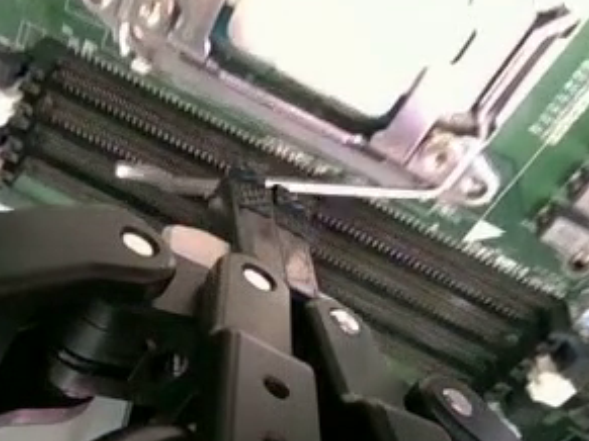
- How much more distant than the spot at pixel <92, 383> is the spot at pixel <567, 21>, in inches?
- 2 inches
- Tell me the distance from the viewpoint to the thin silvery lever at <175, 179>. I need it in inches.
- 8 inches
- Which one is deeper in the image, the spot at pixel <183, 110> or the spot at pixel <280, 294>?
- the spot at pixel <183, 110>
